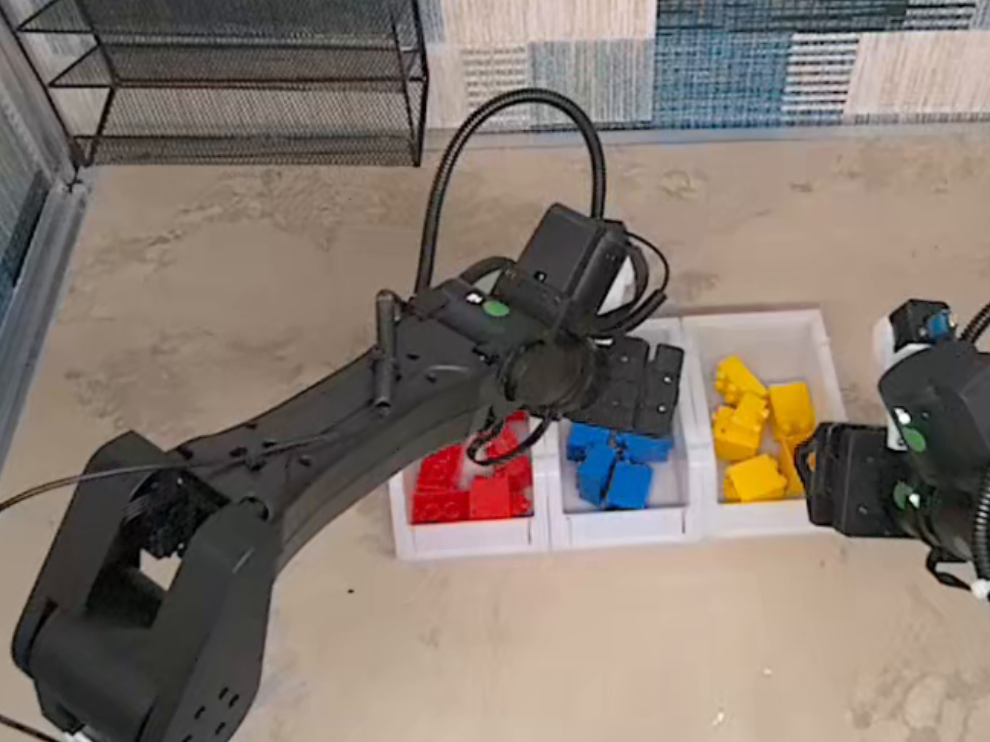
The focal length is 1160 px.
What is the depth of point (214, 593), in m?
0.47
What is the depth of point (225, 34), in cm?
116.2
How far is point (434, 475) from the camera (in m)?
0.95
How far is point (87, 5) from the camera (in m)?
1.10
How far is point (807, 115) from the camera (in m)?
1.26
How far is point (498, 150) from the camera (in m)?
1.25
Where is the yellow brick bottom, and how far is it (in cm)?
(752, 481), 93.0 cm
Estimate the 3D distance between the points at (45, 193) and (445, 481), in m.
0.61
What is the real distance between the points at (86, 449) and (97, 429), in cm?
2.0
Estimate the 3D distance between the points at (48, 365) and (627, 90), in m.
0.63
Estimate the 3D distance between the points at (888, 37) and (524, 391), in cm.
69.2
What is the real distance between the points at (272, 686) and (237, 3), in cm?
62.8
